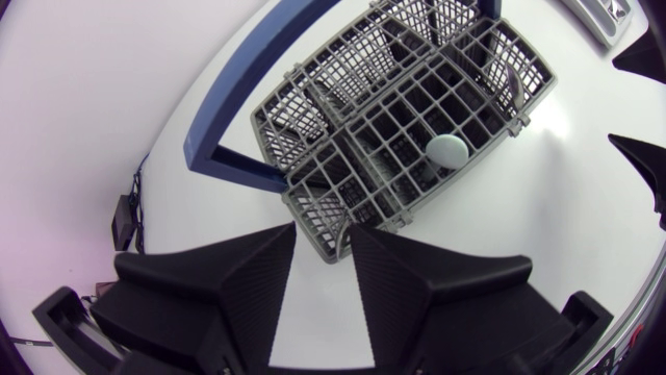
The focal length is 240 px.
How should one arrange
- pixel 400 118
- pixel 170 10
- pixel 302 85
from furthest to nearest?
pixel 170 10 > pixel 302 85 > pixel 400 118

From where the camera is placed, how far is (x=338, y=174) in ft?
0.541

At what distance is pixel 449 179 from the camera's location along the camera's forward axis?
124 mm

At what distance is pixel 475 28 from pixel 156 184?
2.351 feet

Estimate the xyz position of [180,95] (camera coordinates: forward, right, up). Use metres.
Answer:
(0.518, -0.376, 0.196)

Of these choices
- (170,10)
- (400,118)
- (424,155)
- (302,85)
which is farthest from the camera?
(170,10)

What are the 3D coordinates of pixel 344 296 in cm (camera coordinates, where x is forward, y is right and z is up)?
(26.3, 2.7, -15.7)

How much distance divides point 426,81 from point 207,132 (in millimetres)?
135

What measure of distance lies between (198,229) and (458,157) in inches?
18.01

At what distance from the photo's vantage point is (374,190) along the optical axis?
149 millimetres

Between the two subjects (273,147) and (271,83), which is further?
(271,83)

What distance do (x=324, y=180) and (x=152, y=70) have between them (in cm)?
52.3

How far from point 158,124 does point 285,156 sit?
0.585 m

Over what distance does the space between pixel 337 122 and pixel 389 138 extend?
40 millimetres

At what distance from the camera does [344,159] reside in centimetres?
15.5

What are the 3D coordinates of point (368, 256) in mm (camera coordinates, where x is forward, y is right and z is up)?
(81, 17, -32)

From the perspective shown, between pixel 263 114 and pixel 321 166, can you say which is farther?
pixel 263 114

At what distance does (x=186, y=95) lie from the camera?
509 mm

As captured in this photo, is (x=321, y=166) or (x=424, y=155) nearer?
(x=424, y=155)

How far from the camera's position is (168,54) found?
40.4 centimetres

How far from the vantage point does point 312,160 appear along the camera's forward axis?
0.170 metres

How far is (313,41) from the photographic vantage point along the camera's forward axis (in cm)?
34.0

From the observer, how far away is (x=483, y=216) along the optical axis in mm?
205
